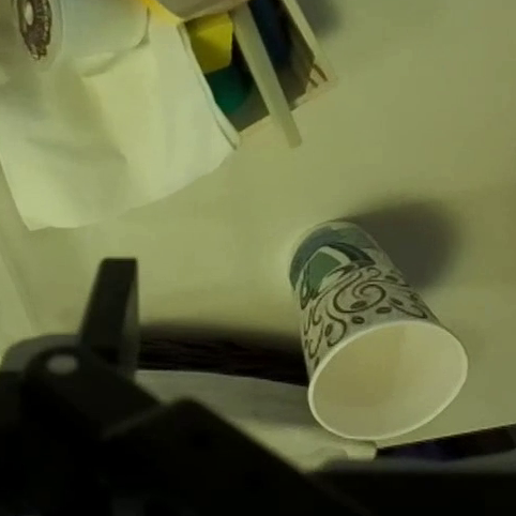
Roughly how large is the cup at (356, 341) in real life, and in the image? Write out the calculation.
True size ≈ 12.2 cm
Endpoints: (290, 263), (425, 424)
Size in pixels = √((425 - 290)² + (424 - 263)²) = 210 px
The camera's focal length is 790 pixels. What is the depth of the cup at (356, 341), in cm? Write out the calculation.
Distance from the camera = focal length · true size / size in pixels = 790 · 12.2 / 210 = 45.9 cm
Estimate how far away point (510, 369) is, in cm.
60.8
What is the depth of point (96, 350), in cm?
12.3
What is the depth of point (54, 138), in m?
0.355
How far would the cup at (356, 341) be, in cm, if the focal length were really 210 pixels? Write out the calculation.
Distance from the camera = focal length · true size / size in pixels = 210 · 12.2 / 210 = 12.2 cm
